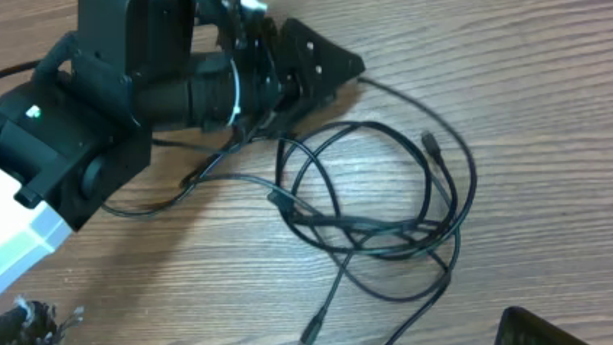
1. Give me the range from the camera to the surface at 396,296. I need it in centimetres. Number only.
44.9
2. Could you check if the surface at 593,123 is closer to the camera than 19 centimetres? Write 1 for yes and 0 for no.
0
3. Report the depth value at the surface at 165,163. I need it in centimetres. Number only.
48.8
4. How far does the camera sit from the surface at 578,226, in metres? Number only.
0.433
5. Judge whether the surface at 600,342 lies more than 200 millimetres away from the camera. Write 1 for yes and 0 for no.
1
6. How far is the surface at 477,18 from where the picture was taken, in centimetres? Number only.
45.7
